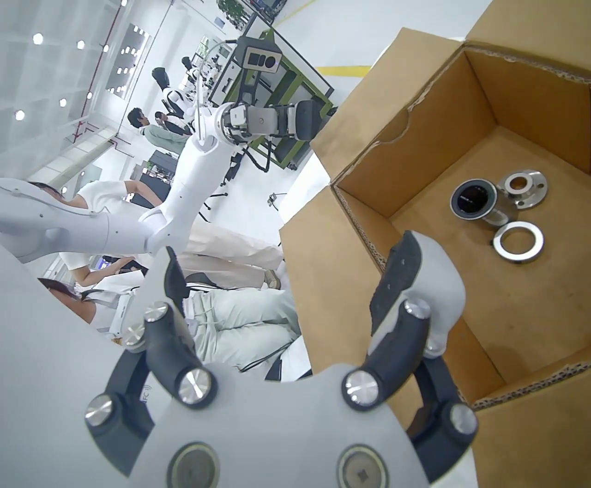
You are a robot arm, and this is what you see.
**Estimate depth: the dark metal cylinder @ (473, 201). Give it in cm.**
26.0

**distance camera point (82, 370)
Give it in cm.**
25.5

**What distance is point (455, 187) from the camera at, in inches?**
13.1

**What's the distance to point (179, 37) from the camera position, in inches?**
187.1

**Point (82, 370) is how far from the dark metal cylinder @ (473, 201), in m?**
0.527

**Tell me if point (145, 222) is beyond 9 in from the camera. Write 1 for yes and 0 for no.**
1

